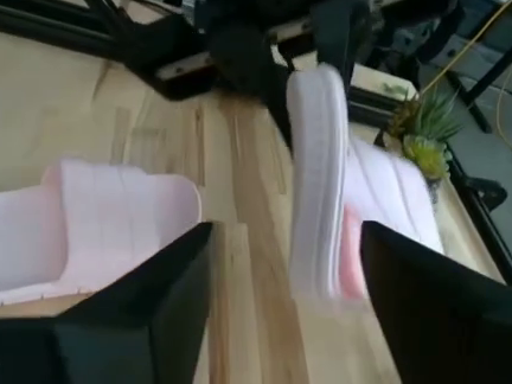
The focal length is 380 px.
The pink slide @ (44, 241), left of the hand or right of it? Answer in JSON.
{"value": "left"}

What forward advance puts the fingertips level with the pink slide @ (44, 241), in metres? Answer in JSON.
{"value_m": 0.159}

